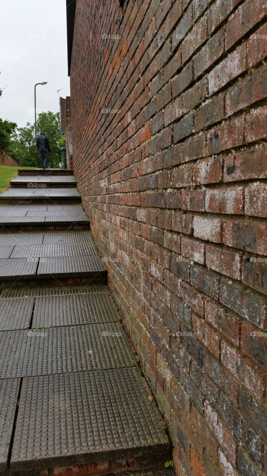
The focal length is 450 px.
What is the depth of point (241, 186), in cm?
146.9
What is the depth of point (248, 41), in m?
1.45
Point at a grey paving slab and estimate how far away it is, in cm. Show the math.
Position in the image: (85, 418)
Opposite edges: (16, 427), (156, 409)
Span in the image = sqrt((156 - 16)**2 + (427 - 409)**2) = 141 px
Real span ~ 56.0 cm
Distance from the camera = focal length * real span / span in the image = 450 * 56.0 / 141 = 178.7 cm
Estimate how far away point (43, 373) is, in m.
1.95
